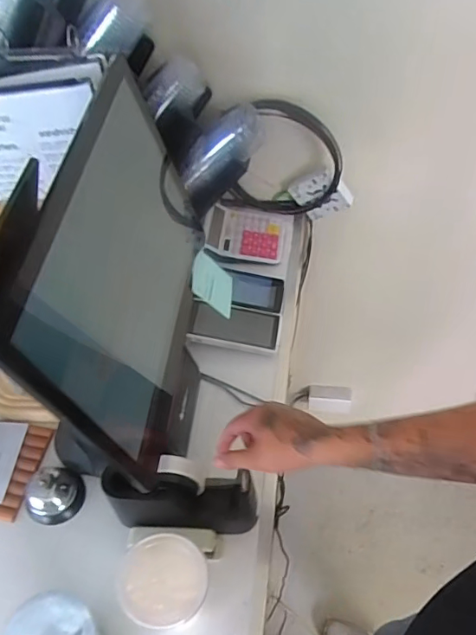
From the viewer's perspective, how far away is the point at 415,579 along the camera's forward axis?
130.8 centimetres

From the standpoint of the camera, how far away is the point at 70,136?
28.81 inches

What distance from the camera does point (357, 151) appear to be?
3.350 feet

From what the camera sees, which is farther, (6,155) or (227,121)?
(227,121)

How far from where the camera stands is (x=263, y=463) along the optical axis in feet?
1.653

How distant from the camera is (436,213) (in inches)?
43.69

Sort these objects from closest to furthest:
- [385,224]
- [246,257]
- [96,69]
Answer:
1. [96,69]
2. [246,257]
3. [385,224]

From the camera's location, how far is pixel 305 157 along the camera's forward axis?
0.970 metres

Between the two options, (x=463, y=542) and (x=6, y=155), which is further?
(x=463, y=542)

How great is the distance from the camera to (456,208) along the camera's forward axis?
109.3 cm

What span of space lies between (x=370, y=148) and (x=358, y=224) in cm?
20.0

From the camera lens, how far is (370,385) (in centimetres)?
146.1

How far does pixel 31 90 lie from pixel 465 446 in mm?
658

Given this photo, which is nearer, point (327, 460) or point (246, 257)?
point (327, 460)

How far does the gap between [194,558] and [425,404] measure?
3.690ft

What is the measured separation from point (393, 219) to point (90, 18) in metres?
0.669

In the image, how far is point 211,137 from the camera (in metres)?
0.849

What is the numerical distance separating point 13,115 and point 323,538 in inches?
48.60

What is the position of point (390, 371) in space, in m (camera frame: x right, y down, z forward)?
(0.423, 0.161, 1.429)

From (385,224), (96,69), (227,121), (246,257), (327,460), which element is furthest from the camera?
(385,224)

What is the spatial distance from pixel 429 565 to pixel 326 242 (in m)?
0.912

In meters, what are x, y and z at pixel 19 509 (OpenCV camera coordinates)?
(-0.301, 0.265, 0.654)

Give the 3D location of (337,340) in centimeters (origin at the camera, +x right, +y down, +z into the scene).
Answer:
(27.1, 7.4, 140.8)
